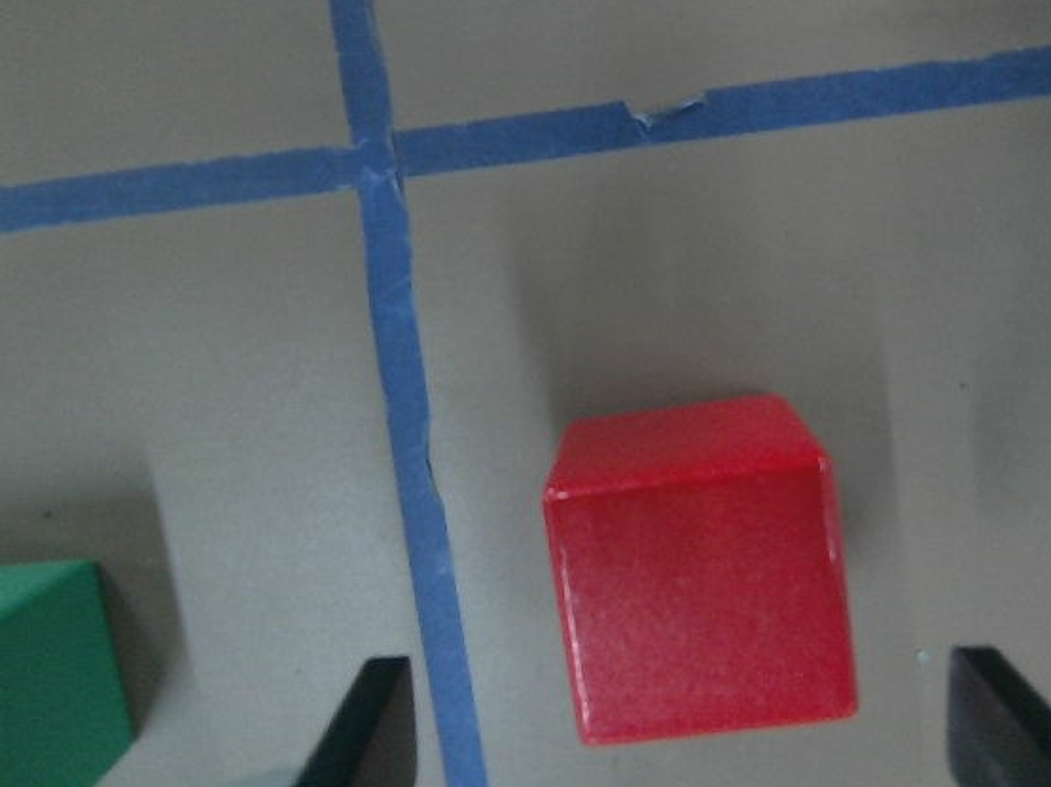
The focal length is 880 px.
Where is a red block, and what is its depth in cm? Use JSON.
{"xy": [695, 532], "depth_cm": 14.9}
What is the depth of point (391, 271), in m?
0.192
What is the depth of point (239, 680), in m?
0.209
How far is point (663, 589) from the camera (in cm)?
15.0
